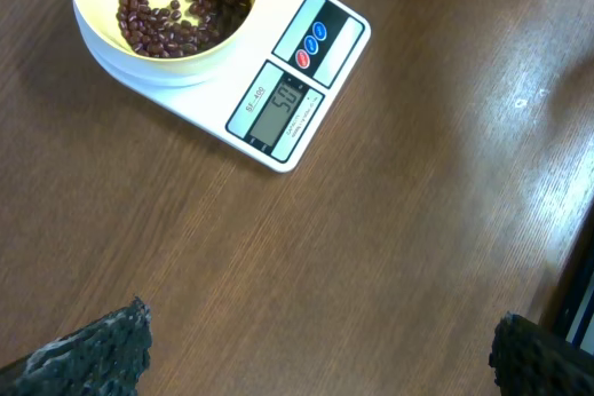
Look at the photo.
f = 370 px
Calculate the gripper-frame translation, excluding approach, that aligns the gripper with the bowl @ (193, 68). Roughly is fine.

94 millimetres left, 41 millimetres up

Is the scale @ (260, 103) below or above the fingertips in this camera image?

above

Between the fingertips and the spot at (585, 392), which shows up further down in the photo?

the spot at (585, 392)

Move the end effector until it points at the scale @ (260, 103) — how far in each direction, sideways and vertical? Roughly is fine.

54 millimetres left, 11 millimetres up

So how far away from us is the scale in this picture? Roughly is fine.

297 millimetres

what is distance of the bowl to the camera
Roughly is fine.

261 millimetres

